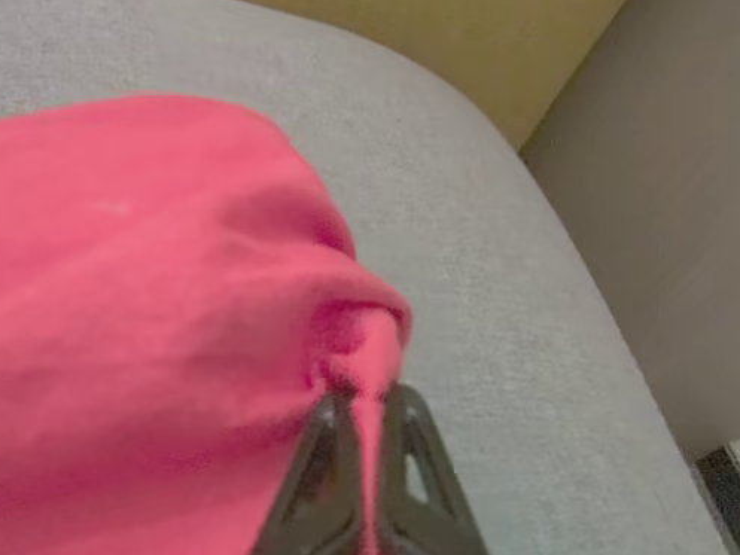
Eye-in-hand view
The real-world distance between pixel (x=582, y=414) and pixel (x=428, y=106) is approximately six inches.
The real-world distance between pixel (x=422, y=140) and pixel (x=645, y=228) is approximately ten inches.
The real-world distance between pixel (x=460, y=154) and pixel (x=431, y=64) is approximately six inches.
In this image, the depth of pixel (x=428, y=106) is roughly thirteen inches.
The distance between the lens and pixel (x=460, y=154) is twelve inches.
